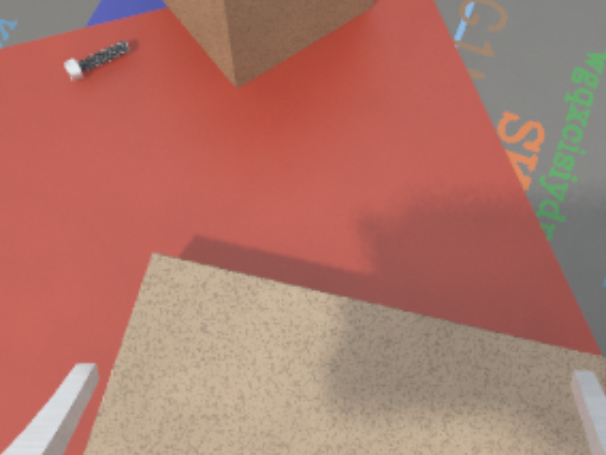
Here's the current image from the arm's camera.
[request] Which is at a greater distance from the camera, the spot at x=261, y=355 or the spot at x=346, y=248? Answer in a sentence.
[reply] The spot at x=346, y=248 is deeper.
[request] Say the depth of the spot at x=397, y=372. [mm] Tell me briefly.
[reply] 303mm or so.
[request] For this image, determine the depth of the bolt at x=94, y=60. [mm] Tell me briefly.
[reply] Somewhere near 385mm.
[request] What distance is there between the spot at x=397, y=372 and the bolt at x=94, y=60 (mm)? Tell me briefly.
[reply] 200mm or so.
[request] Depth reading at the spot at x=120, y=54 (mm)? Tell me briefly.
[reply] Roughly 388mm.
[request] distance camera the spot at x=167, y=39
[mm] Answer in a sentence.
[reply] I'd estimate 397mm.
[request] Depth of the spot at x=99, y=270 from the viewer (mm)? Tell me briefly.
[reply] About 349mm.
